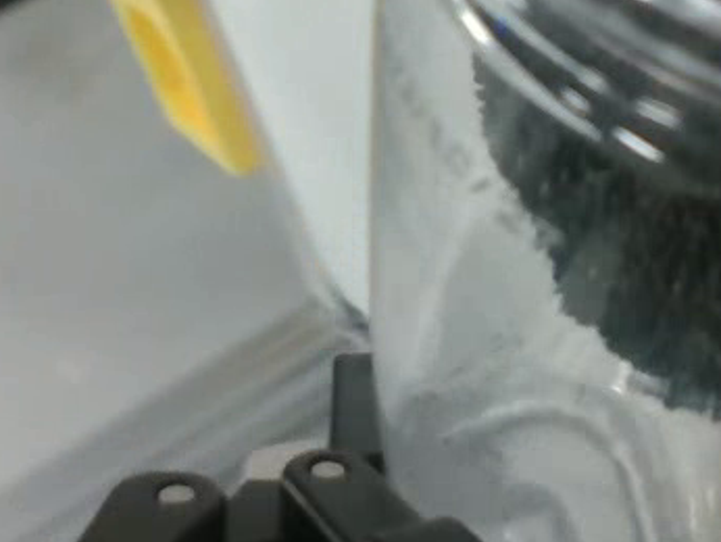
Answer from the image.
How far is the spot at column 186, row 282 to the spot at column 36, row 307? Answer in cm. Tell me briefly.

14.3 cm or so.

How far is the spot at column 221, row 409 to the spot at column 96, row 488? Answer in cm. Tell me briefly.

11.0 cm or so.

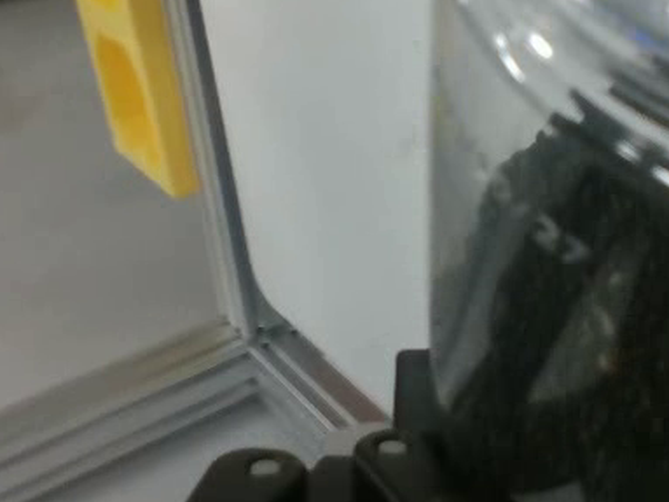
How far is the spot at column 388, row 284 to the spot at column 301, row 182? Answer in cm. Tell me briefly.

9.6 cm or so.

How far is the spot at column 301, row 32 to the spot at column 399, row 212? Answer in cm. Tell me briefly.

11.4 cm or so.

